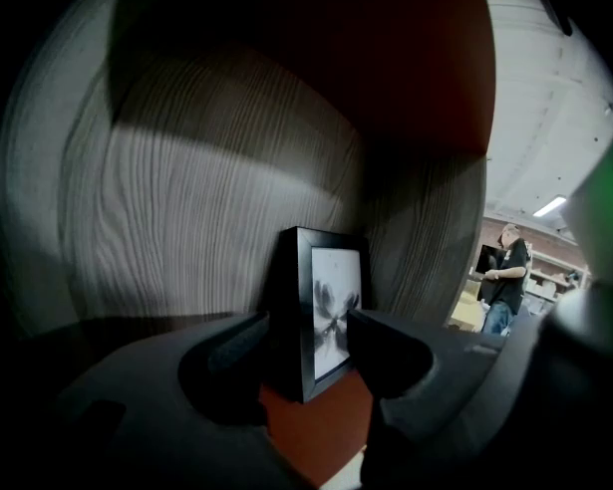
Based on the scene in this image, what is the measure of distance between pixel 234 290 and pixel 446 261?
0.628 feet

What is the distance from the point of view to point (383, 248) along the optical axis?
0.540ft

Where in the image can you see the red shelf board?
(321, 425)

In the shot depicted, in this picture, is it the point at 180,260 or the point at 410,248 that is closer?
the point at 180,260

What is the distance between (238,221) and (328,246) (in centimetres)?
7.2

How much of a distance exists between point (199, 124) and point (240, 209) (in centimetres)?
5.7

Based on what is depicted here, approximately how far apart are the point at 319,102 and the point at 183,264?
163mm

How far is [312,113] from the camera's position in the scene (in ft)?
0.330

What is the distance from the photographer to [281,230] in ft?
0.384

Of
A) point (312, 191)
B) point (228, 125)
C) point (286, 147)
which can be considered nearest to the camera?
point (228, 125)

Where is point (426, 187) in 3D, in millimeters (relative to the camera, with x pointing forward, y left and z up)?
(128, -127, 61)

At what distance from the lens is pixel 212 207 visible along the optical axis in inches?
3.22

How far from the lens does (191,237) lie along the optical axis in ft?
0.257

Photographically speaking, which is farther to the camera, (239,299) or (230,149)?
(239,299)

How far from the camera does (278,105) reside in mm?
83

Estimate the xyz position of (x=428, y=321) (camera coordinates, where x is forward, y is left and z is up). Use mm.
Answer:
(122, -127, -82)

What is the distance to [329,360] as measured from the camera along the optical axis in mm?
119

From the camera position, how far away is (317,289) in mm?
112
